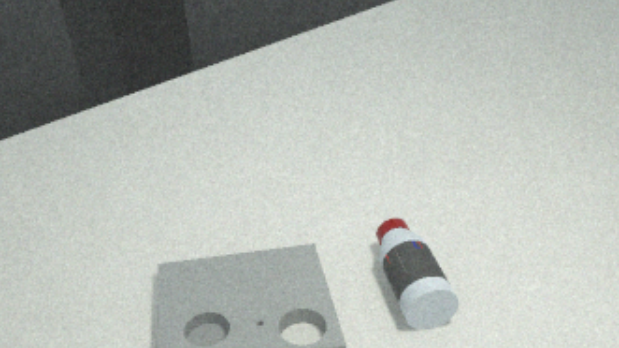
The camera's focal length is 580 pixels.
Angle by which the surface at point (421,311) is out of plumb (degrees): 0
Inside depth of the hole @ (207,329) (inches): 0.5
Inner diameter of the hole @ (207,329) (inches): 1.4
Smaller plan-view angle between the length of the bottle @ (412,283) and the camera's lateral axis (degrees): 78
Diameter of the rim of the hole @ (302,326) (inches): 1.5
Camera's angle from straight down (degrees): 57
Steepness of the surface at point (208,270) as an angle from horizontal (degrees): 0
